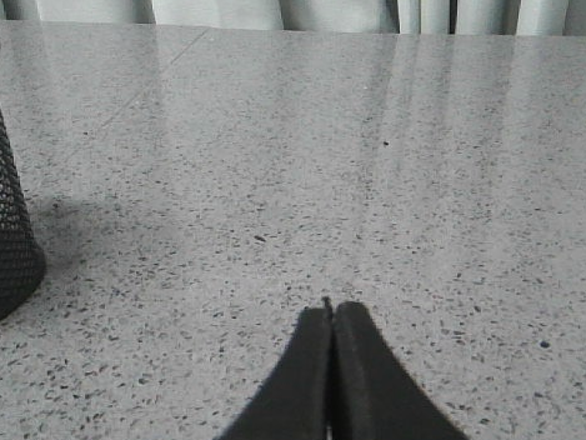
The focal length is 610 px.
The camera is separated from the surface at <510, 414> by 19.0 cm.
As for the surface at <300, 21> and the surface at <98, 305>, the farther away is the surface at <300, 21>.
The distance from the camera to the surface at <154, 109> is 42.1 cm.
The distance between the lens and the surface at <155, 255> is 27.2 cm.
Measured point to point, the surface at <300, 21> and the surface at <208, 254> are 43.0 cm apart.
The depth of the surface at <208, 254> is 27.1 cm.
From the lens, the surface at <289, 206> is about 30.3 cm away.
